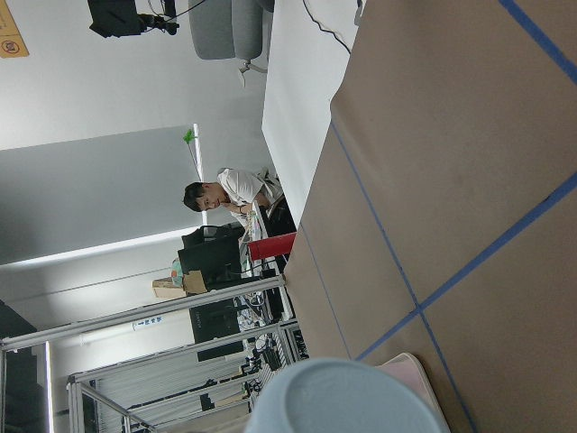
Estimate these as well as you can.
The z-distance from the camera to the surface at (511, 361) is 47.2 centimetres.
The distance between the lens and the surface at (336, 352) is 108.5 centimetres.
The surface at (497, 360) sits 49.5 centimetres from the camera.
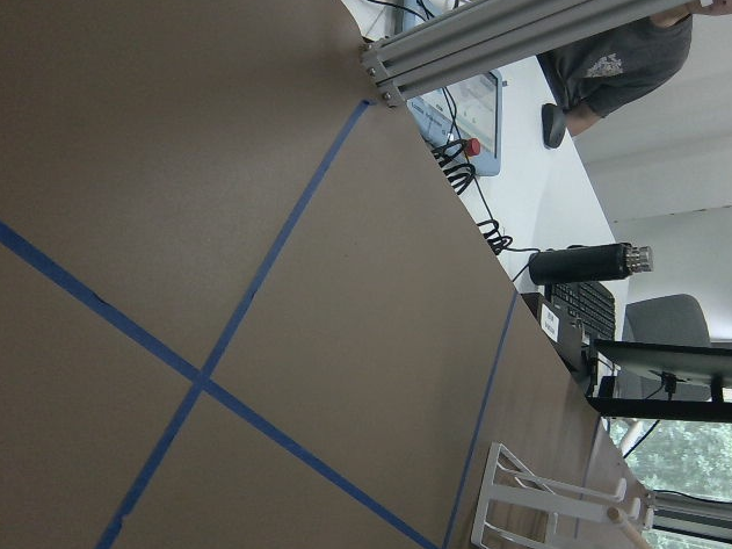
The z-distance from the camera to the surface at (16, 375) is 31.7 centimetres.
The distance between the lens and the surface at (664, 79) is 148.4 centimetres.
The surface at (137, 147) sits 38.6 centimetres from the camera.
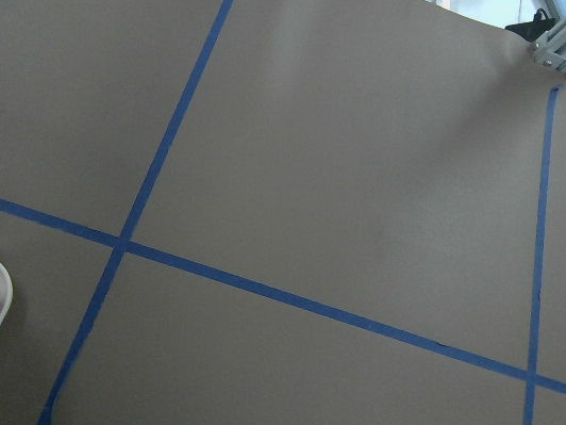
The z-distance from the camera to the surface at (165, 236) is 44.1 centimetres.
The distance between the lens and the surface at (121, 23) is 50.0 centimetres.
The surface at (126, 184) sits 44.9 centimetres from the camera.
